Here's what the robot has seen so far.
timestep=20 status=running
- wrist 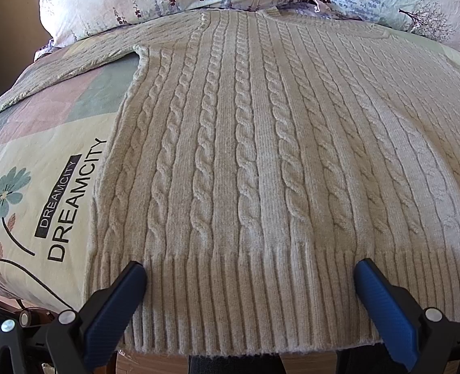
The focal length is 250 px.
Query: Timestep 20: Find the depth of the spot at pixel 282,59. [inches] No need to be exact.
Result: 9 inches
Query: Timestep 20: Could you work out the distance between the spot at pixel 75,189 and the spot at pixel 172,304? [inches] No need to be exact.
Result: 4 inches
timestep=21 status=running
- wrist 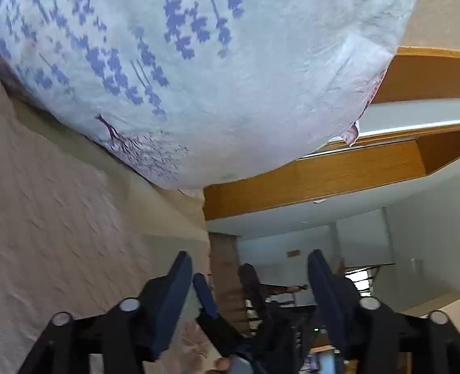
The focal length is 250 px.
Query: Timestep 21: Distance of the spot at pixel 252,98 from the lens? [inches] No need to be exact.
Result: 7 inches
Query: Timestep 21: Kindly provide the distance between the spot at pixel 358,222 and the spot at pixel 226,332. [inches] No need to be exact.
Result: 173 inches
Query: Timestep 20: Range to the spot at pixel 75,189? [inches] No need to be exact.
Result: 6 inches
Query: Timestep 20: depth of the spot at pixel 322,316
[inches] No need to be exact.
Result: 4 inches
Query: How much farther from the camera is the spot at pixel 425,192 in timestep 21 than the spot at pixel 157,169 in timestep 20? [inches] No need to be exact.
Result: 92 inches
